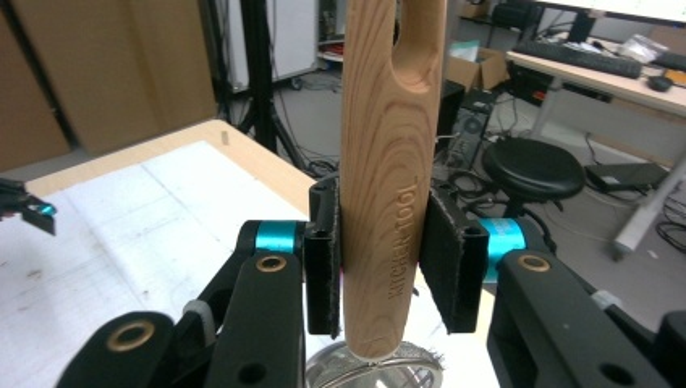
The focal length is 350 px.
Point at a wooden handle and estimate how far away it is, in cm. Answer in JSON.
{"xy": [392, 75], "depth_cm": 7.4}
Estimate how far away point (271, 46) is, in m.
1.50
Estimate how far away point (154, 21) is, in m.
1.75
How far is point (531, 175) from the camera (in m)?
1.07
